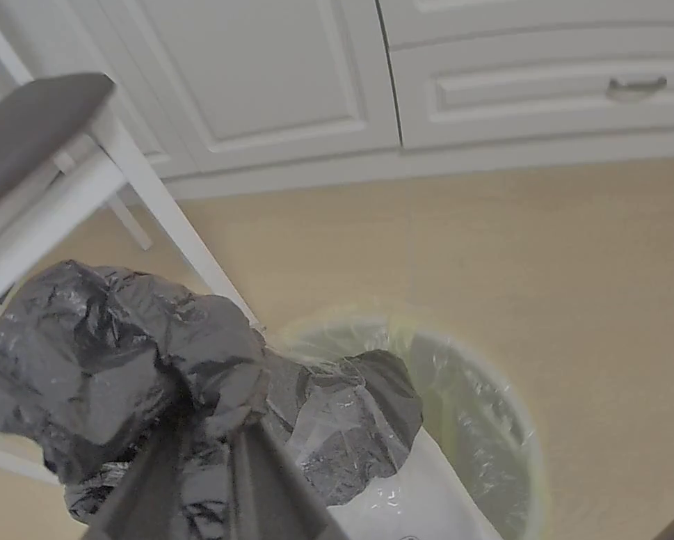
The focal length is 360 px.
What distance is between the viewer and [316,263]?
2.036ft

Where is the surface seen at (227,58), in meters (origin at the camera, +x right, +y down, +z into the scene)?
(-0.153, -0.329, 0.486)

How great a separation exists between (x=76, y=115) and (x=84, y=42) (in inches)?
17.11

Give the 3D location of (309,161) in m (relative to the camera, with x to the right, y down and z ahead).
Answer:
(-0.045, -0.203, 0.671)

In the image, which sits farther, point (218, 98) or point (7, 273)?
point (218, 98)

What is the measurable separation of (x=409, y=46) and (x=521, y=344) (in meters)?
0.42

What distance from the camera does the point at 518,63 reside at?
48.3 cm

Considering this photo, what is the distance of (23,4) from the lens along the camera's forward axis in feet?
1.14

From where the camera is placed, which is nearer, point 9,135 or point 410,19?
point 9,135

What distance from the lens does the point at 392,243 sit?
616mm

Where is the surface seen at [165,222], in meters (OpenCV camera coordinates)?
(-0.164, -0.045, 0.321)

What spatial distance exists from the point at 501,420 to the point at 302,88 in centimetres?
50.9

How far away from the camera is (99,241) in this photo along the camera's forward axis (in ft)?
2.52

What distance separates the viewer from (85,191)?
237 millimetres

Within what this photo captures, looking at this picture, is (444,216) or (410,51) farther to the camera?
(444,216)

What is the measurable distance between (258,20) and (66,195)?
1.258 feet

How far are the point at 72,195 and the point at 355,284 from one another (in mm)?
433

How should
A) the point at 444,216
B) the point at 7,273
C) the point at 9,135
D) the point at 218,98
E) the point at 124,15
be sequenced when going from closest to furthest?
the point at 9,135, the point at 7,273, the point at 124,15, the point at 218,98, the point at 444,216

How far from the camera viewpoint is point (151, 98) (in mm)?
541

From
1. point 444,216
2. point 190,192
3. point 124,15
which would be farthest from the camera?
point 190,192

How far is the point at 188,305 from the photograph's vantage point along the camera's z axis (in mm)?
79

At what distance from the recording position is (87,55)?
45.2cm

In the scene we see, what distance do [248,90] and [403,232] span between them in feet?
1.14
